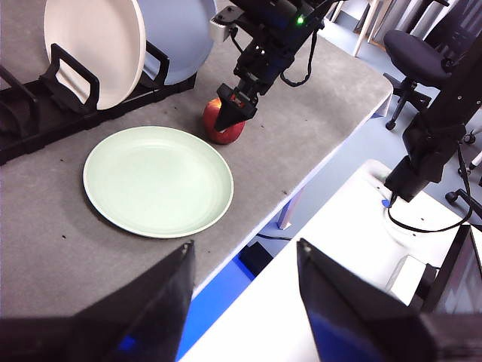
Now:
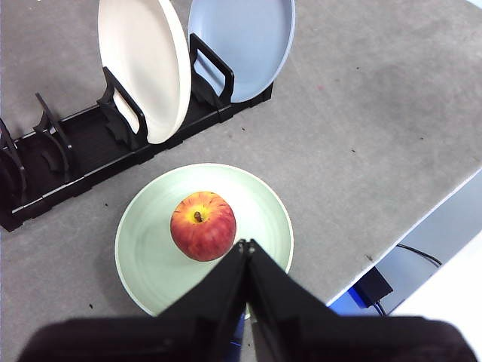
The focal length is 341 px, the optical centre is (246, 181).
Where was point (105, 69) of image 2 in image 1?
[53, 45]
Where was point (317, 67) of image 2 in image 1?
[226, 69]
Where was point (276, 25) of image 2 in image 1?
[201, 24]
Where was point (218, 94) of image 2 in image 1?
[153, 79]
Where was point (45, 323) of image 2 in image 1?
[20, 252]
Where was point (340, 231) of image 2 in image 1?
[261, 176]
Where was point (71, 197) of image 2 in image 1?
[24, 154]
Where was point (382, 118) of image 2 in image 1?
[278, 106]
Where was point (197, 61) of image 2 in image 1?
hidden
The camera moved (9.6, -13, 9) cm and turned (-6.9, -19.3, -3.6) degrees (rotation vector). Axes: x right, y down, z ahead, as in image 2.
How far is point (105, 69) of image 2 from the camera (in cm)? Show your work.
Same point in image 1: (53, 45)
Lens distortion: small
With the camera's turn undone = (53, 45) rotated by (6.9, 19.3, 3.6) degrees = (188, 6)
Disparity in x = 188 − 105 = 83 px
Pixels from centre = 188 − 246 = -58 px
Depth = (focal length × move right − pixels from centre × move ahead) / disparity = (341 × 9.6 − (-58) × 9) / 83 = (3273.6 − (-522)) / 83 = 3795.6 / 83 = 45.7 cm
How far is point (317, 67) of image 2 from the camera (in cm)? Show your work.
Same point in image 1: (226, 69)
Lens distortion: small
With the camera's turn undone = (226, 69) rotated by (6.9, 19.3, 3.6) degrees = (355, 18)
Disparity in y = 18 − 67 = -49 px
Pixels from centre = 18 − 181 = -163 px
Depth = (focal length × move down − pixels from centre × move ahead) / disparity = (341 × (-13) − (-163) × 9) / (-49) = (-4433 − (-1467)) / (-49) = -2966 / (-49) = 60.5 cm
